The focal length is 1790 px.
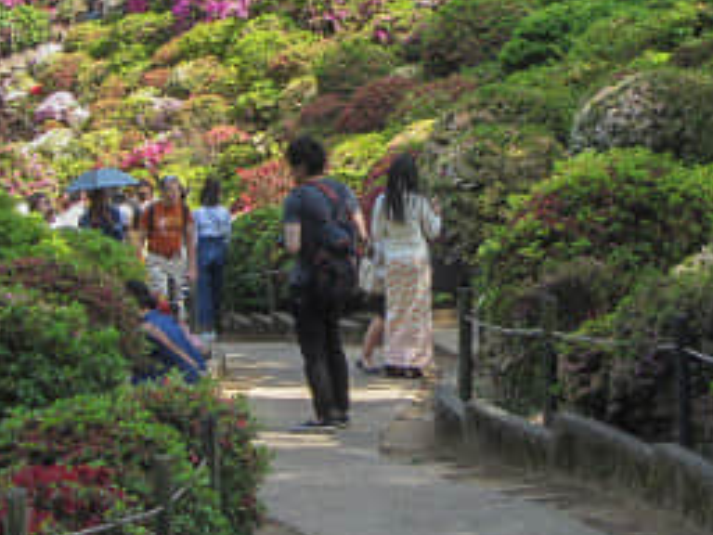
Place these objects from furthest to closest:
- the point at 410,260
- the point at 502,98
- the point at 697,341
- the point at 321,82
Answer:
the point at 321,82
the point at 502,98
the point at 410,260
the point at 697,341

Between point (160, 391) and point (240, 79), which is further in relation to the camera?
point (240, 79)

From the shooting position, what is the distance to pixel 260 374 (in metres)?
16.1

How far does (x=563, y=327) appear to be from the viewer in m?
12.0

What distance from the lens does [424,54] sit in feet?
92.4

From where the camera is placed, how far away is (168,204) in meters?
15.5

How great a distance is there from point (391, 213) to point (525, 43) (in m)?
10.5

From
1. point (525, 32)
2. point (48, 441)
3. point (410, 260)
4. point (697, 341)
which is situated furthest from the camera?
point (525, 32)

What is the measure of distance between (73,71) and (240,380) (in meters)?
25.7

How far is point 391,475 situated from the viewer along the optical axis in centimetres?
1096

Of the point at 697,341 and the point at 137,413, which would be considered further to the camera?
the point at 697,341

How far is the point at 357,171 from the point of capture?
23.2 metres

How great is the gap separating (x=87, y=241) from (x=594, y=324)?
11.4 ft

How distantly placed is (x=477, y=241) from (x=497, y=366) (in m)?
5.29

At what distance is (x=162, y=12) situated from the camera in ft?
137

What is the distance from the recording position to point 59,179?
3093 cm

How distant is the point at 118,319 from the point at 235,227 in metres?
11.9

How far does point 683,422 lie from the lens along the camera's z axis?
370 inches

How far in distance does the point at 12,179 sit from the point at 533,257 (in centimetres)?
1862

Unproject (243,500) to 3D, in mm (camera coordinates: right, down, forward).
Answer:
(-535, 1103, 8581)

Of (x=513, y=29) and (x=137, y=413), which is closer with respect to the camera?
(x=137, y=413)

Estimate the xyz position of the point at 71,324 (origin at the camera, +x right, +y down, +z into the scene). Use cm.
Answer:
(-145, 29, 915)

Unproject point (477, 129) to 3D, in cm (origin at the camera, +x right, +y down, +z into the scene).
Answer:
(126, -143, 1844)
